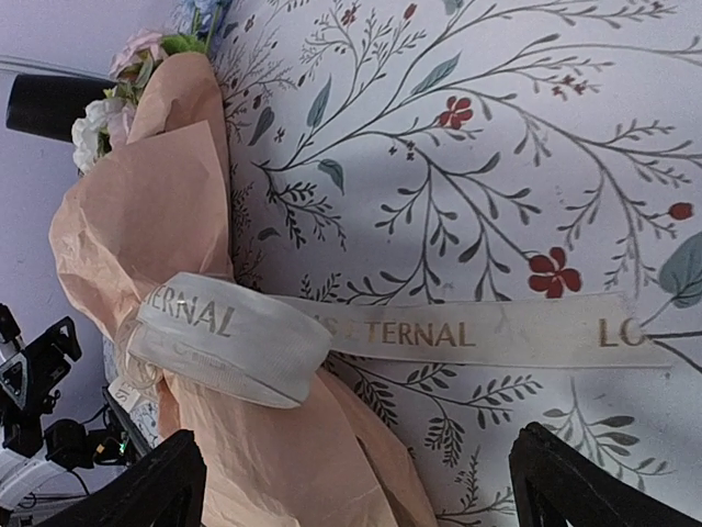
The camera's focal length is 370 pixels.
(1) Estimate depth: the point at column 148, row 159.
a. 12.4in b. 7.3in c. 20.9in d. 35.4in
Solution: b. 7.3in
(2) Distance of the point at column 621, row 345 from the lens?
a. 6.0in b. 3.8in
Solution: b. 3.8in
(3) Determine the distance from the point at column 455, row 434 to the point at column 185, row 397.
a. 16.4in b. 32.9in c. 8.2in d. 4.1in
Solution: d. 4.1in
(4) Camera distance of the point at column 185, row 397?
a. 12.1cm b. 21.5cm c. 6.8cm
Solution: a. 12.1cm
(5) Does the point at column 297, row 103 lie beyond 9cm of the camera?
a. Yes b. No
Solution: a. Yes
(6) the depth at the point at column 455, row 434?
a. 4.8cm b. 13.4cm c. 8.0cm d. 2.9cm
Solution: b. 13.4cm
